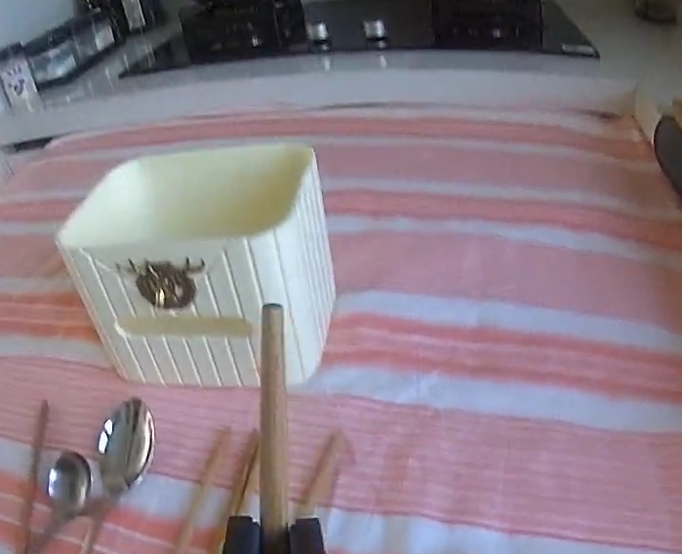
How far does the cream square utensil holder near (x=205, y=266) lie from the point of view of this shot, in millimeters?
347 millimeters
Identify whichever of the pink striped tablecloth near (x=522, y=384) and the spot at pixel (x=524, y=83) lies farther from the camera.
the spot at pixel (x=524, y=83)
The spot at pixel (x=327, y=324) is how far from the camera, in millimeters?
441 millimeters
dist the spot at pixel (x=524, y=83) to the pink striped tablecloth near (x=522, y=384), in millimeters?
495 millimeters
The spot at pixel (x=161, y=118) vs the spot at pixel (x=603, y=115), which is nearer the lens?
the spot at pixel (x=603, y=115)
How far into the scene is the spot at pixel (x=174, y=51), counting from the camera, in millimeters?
1008 millimeters
